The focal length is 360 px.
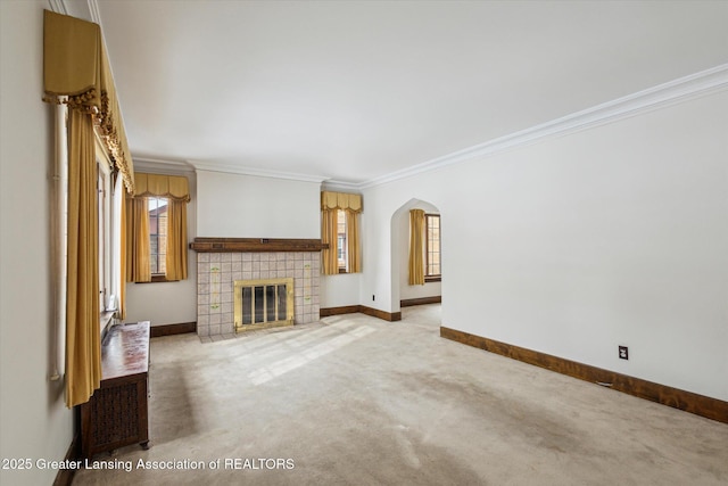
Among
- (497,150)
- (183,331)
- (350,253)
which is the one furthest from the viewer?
(350,253)

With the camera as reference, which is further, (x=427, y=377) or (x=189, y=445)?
(x=427, y=377)

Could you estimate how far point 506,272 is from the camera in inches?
173

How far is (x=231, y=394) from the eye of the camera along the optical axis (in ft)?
10.7

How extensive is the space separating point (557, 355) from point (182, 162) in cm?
565

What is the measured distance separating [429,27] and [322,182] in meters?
4.84

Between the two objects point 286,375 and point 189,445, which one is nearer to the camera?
point 189,445

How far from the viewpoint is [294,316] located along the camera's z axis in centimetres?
621

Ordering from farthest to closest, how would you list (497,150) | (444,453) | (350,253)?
(350,253), (497,150), (444,453)

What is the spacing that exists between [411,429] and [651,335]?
7.58ft

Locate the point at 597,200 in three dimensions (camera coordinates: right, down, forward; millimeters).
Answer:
(2300, -414, 3518)

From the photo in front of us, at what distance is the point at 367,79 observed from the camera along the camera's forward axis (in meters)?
2.81

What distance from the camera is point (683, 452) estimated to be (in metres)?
2.34

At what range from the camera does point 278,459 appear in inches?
89.4

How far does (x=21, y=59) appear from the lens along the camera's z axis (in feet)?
4.46

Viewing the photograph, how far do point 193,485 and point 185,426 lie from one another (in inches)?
30.5

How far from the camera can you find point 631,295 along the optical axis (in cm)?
327

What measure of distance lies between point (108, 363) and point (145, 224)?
3126 millimetres

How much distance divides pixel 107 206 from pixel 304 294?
320 cm

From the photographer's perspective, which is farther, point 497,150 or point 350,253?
point 350,253

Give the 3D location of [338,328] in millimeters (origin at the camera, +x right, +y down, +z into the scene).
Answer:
(-424, 1414, 5926)

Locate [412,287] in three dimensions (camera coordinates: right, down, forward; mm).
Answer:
(1123, 1030, 8305)

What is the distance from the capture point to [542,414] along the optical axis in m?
2.84
